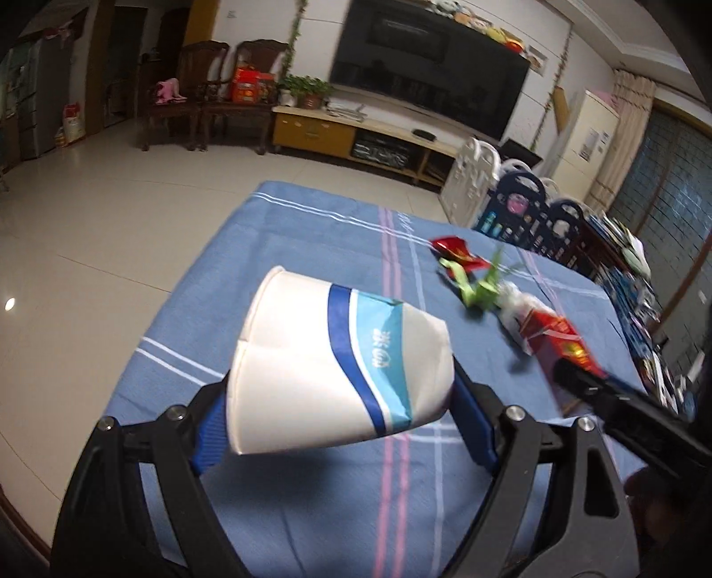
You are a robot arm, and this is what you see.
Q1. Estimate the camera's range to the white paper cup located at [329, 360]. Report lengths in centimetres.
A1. The camera is separated from the white paper cup located at [329, 360] by 9.4 cm.

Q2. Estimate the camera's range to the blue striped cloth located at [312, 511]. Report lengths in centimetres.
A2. Along the camera's viewing axis, the blue striped cloth located at [312, 511] is 13.5 cm out.

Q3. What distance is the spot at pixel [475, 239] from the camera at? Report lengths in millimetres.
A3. The range from the camera to the spot at pixel [475, 239] is 494 mm.

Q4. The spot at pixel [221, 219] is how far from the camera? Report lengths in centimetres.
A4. The camera is separated from the spot at pixel [221, 219] by 119.3 cm.

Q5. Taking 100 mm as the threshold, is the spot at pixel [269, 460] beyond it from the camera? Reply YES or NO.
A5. YES

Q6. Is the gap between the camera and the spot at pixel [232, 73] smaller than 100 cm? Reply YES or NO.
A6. NO

